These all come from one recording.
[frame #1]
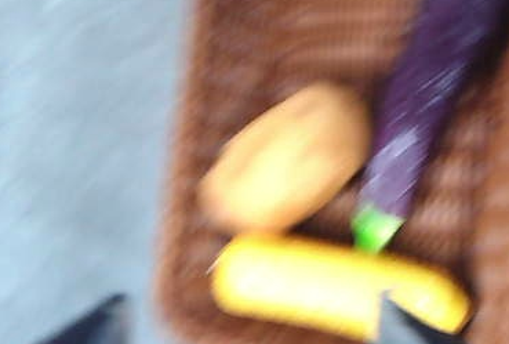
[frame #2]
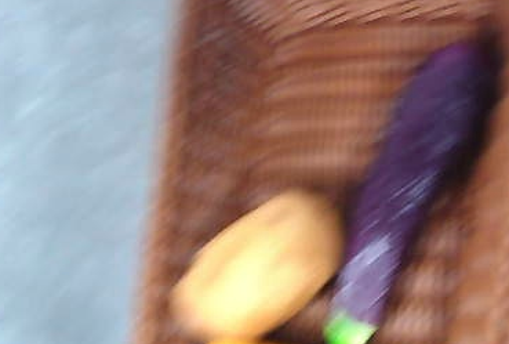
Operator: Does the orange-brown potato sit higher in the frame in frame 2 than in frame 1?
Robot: no
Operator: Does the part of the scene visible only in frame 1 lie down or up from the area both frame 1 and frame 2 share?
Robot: down
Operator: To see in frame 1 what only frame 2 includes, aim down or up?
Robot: up
